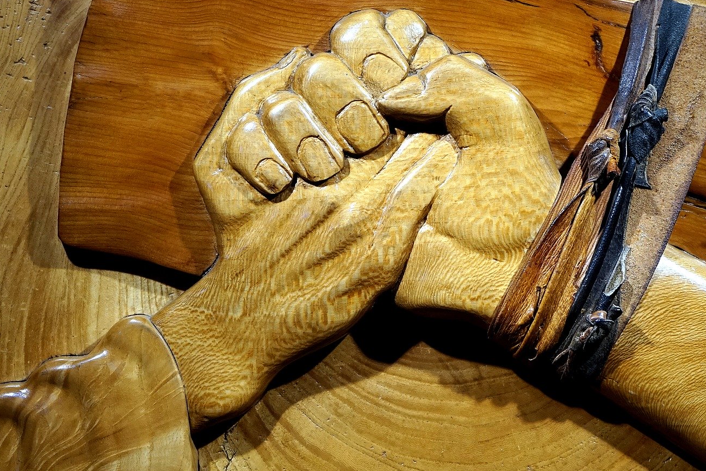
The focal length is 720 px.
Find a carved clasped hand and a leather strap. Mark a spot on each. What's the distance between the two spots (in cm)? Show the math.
Carved clasped hand: at (355, 200), depth ≈ 39.2 cm
Leather strap: at (607, 190), depth ≈ 37.2 cm
Gap across the image ≈ 13.2 cm
Depth gap = 39.2 - 37.2 = 2.0 cm
Distance = sqrt(gap across the image^2 + depth gap^2) = sqrt(13.2^2 + 2.0^2) = 13.4 cm
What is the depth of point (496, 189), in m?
0.38
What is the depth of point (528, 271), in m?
0.37
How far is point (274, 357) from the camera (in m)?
0.40
